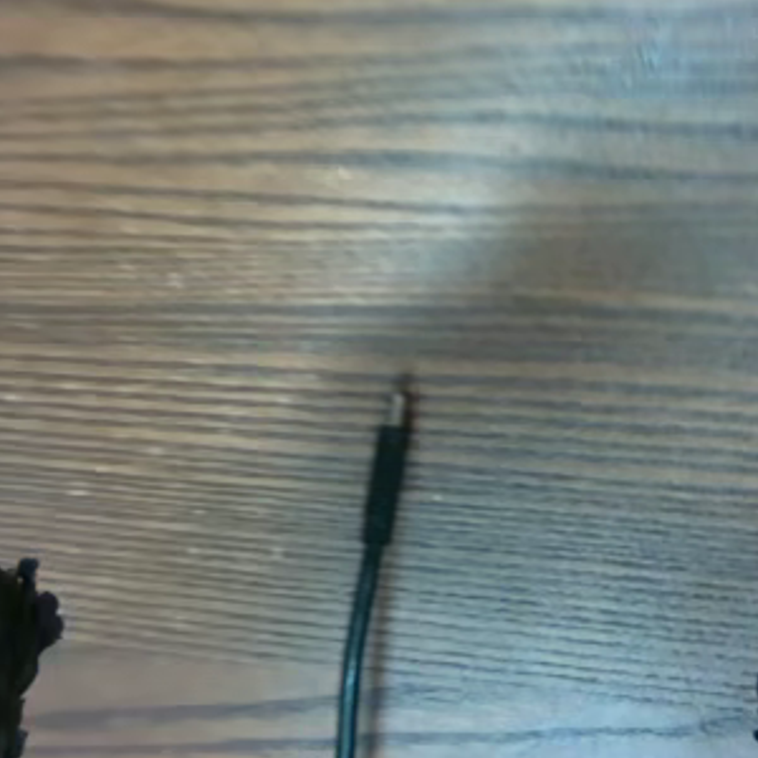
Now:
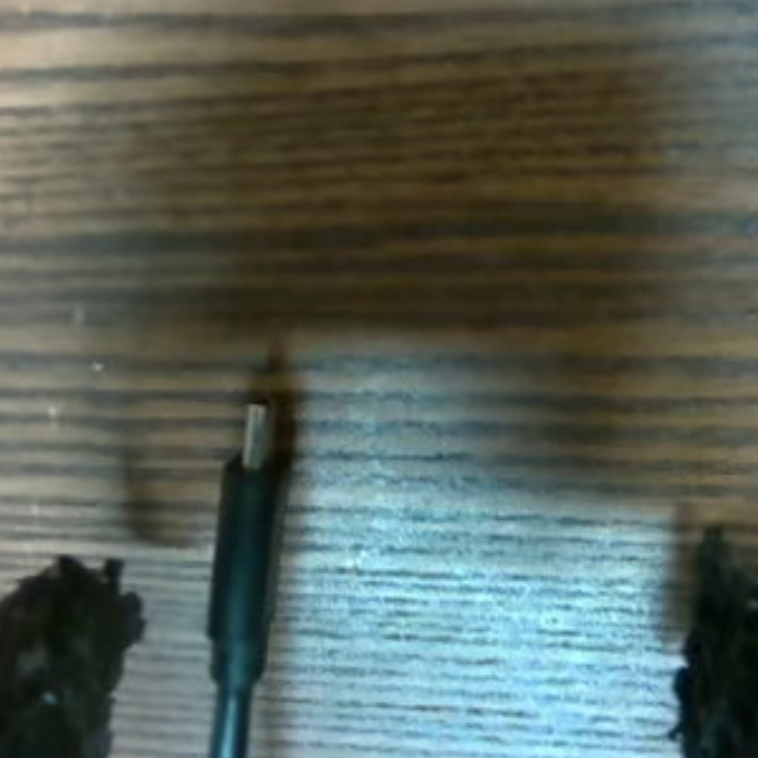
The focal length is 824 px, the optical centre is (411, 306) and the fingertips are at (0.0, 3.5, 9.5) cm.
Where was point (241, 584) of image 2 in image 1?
[379, 499]
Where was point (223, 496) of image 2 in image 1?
[373, 449]
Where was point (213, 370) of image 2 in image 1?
[366, 378]
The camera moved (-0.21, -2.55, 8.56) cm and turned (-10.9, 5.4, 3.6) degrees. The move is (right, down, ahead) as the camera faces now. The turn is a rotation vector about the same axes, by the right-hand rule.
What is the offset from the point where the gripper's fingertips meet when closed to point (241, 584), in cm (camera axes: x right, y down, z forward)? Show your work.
Same point in image 1: (379, 499)
Lens distortion: small
Without the rotation = (379, 499) rotated by (10.9, -5.4, -3.6) degrees = (310, 344)
Disparity in y = 344 - 584 = -240 px
Pixels from centre = 344 - 306 = 38 px
Depth = (focal length * move down - pixels from centre * move ahead) / disparity = (824 * (-2.55) - 38 * 8.56) / (-240) = (-2101.2 - 325.28) / (-240) = -2426.48 / (-240) = 10.1 cm
Right of the camera = (x - centre x) * depth / focal length = (241 - 411) * 10.1 / 824 = -2.1 cm
Down from the camera = (y - centre y) * depth / focal length = (584 - 306) * 10.1 / 824 = 3.4 cm
Offset = (right, down, depth) - fingertips = (-2.1, 3.4, 10.1) - (0.0, 3.5, 9.5) = (-2.1, -0.1, 0.6) cm
Would closing now pinch that exact spot? maybe
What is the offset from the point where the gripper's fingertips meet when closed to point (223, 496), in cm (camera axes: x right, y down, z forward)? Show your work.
Same point in image 1: (373, 449)
Lens distortion: small
Without the rotation = (373, 449) rotated by (10.9, -5.4, -3.6) degrees = (300, 296)
Disparity in y = 296 - 496 = -200 px
Pixels from centre = 296 - 306 = -10 px
Depth = (focal length * move down - pixels from centre * move ahead) / disparity = (824 * (-2.55) - (-10) * 8.56) / (-200) = (-2101.2 - (-85.6)) / (-200) = -2015.6 / (-200) = 10.1 cm
Right of the camera = (x - centre x) * depth / focal length = (223 - 411) * 10.1 / 824 = -2.3 cm
Down from the camera = (y - centre y) * depth / focal length = (496 - 306) * 10.1 / 824 = 2.3 cm
Offset = (right, down, depth) - fingertips = (-2.3, 2.3, 10.1) - (0.0, 3.5, 9.5) = (-2.3, -1.2, 0.6) cm
Would closing now pinch that exact spot? maybe
